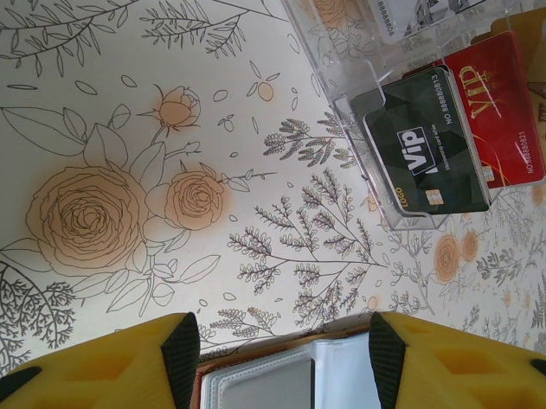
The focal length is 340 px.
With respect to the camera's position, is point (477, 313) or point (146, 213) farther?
point (477, 313)

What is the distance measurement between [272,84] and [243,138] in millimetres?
34

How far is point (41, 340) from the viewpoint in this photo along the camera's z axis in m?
0.117

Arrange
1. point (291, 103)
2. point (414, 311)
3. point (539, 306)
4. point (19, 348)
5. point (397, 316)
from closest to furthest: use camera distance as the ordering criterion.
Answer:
point (397, 316), point (19, 348), point (291, 103), point (414, 311), point (539, 306)

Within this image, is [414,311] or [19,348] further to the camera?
[414,311]

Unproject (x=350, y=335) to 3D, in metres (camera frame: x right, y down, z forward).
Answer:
(0.046, 0.078, 0.200)

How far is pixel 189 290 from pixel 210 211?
36 millimetres

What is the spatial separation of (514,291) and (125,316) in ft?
1.294

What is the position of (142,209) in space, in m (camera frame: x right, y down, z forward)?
(-0.053, 0.002, 0.136)

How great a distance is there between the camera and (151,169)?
13.8 cm

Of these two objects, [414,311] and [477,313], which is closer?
[414,311]

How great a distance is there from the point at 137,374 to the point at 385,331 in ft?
0.180

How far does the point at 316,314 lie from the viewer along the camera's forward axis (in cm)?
19.1

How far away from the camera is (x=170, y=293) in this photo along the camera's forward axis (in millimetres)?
143

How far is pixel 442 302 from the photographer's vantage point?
27.1 centimetres

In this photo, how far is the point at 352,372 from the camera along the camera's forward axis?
0.196 meters

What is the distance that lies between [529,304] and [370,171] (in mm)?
323

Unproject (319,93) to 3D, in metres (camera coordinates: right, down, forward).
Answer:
(0.026, -0.063, 0.190)

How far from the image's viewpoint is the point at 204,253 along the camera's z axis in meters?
0.152

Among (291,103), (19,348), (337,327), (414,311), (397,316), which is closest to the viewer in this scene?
(397,316)

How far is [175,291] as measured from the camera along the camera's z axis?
0.474 ft

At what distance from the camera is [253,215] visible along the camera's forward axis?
166mm

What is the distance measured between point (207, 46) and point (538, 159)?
6.55 inches
